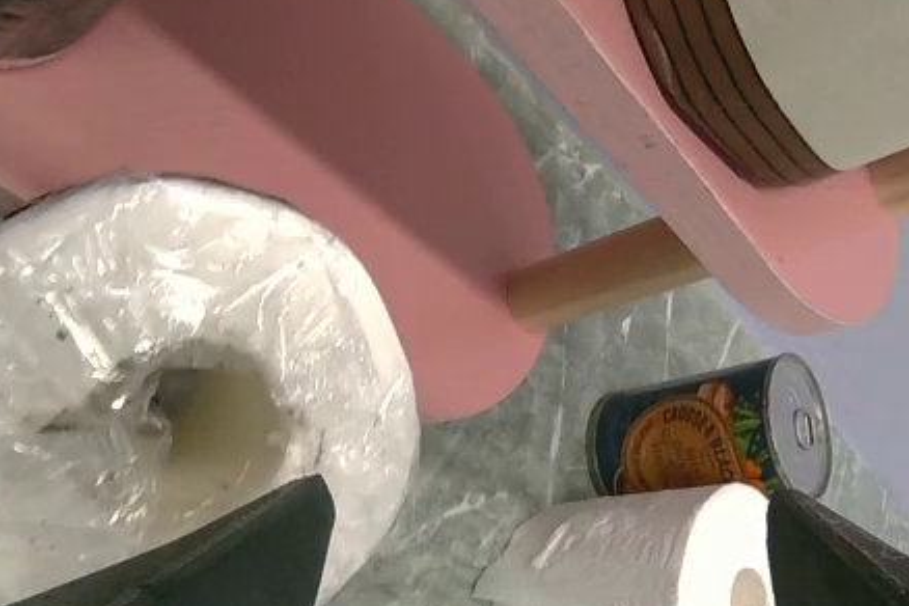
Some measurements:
To get the roll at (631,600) centred in the shot as soon as possible, should the camera turn left or right?
right
Looking at this photo directly, which side of the picture is the roll on, right or left?
right
